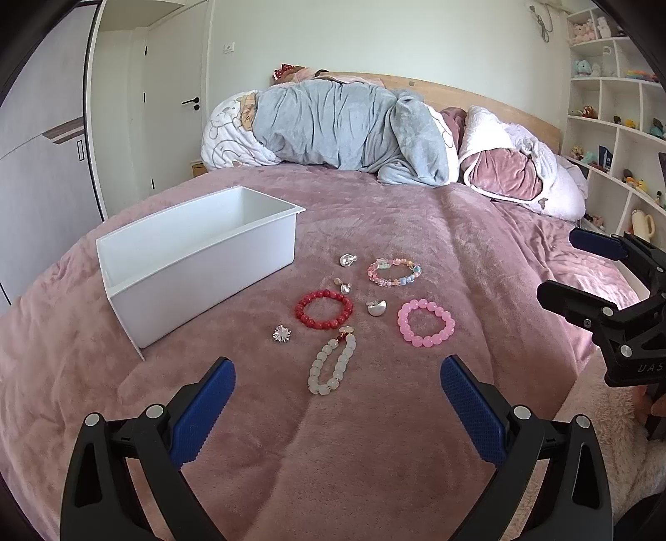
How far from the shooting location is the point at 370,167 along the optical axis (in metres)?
0.94

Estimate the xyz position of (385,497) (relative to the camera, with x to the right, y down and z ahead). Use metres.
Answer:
(0.037, 0.157, 0.140)

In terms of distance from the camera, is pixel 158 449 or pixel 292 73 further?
pixel 292 73

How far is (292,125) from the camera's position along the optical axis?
0.86 meters

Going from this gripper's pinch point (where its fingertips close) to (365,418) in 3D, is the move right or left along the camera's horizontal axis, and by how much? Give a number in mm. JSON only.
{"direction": "right", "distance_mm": 26}

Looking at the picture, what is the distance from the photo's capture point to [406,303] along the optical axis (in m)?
0.31

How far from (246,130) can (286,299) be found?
87.7 cm

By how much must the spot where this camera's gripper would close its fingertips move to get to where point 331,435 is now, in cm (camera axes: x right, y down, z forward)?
(-0.3, 9.0, 6.0)

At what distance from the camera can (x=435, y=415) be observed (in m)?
0.20

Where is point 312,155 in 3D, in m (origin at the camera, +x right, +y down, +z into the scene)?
(-0.094, -0.539, 0.951)

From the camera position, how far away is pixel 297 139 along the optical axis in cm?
89.3

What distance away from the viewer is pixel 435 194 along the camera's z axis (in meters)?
0.72

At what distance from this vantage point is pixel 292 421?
0.21m

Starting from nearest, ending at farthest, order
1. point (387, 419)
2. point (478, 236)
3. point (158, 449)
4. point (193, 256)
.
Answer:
point (158, 449), point (387, 419), point (193, 256), point (478, 236)

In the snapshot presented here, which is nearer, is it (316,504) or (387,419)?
(316,504)

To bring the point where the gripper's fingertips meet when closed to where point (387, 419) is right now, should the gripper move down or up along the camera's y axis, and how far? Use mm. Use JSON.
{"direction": "down", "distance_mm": 79}

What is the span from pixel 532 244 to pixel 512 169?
1.384 ft

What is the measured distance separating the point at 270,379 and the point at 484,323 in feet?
0.91

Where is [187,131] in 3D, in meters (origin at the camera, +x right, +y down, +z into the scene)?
(-1.243, -1.300, 1.579)

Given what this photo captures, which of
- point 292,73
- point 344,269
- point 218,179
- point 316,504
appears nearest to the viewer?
point 316,504

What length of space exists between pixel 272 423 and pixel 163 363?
0.467 ft

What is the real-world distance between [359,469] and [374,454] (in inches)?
0.71

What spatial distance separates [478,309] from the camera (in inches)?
12.65

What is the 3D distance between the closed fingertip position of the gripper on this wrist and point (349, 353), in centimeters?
13.5

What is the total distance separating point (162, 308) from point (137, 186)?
2.62 m

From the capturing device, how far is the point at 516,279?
342mm

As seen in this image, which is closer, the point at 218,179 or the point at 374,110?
the point at 218,179
